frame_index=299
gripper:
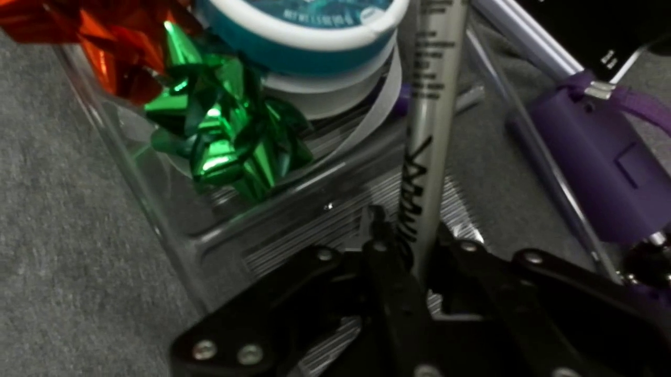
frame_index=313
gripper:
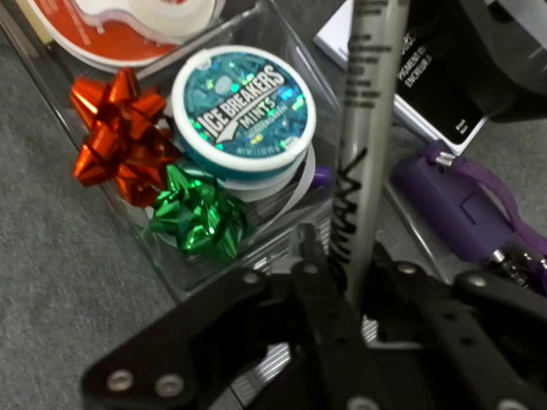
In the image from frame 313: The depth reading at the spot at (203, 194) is 21.2 centimeters.
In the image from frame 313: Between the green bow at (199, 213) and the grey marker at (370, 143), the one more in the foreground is the grey marker.
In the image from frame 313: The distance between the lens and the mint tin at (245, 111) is 22.2 centimeters.
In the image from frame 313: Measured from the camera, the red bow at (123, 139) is 19.6 centimeters away.
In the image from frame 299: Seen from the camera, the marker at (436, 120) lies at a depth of 11.6 centimeters.
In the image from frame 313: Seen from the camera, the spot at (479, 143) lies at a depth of 30.5 centimeters.
